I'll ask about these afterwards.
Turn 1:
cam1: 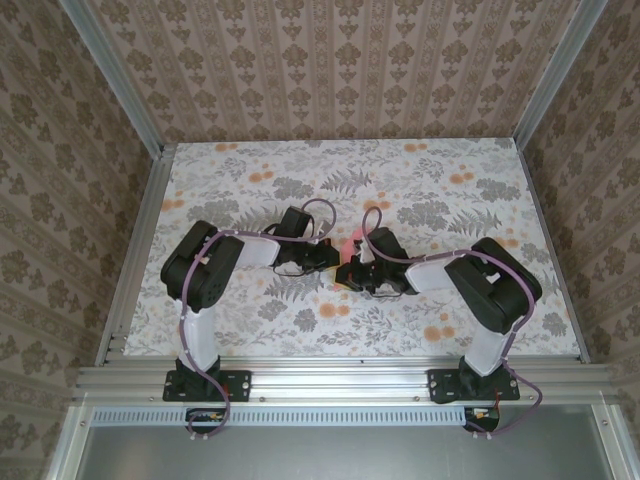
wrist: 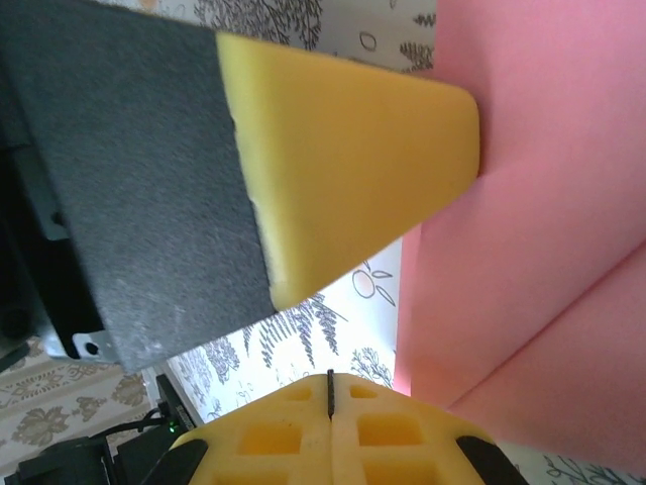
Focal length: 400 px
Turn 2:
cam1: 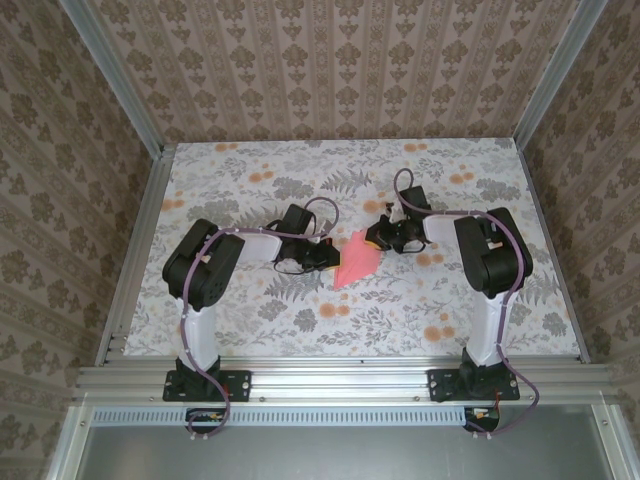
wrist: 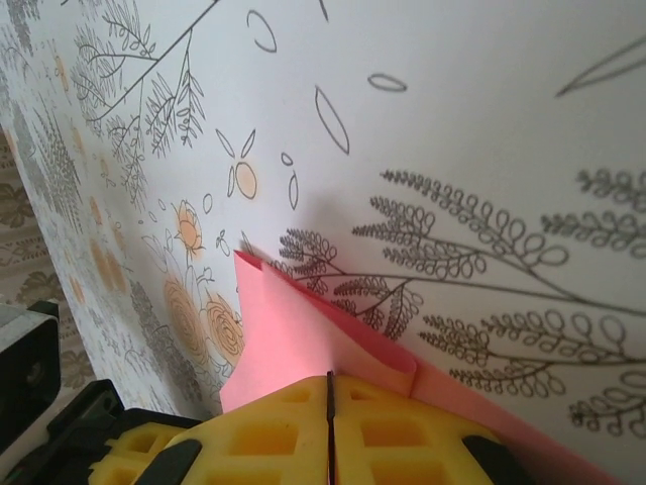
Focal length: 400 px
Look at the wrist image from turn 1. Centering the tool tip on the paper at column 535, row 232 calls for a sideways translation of 3.3 cm to the right.
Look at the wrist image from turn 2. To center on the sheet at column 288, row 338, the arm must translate left.
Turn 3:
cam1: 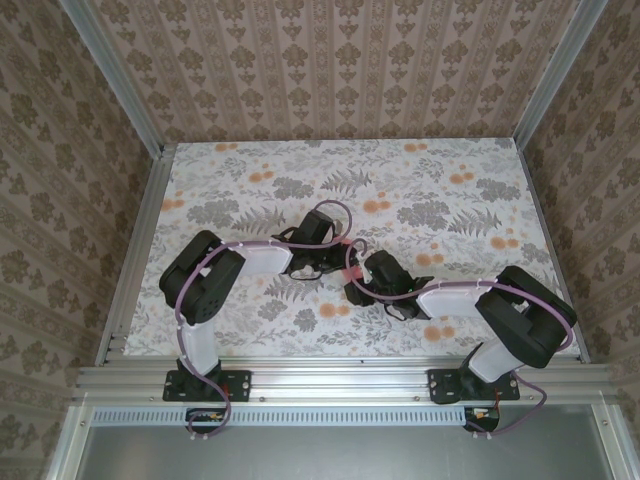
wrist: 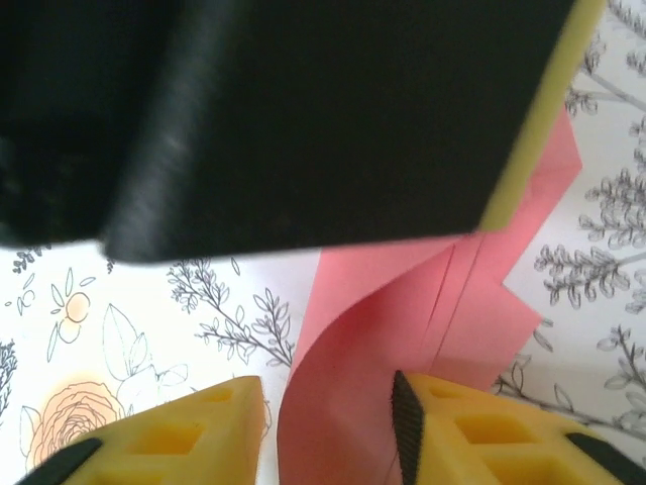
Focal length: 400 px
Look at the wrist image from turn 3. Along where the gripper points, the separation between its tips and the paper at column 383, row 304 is 1.6 cm.
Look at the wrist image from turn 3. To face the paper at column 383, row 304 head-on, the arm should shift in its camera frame up.
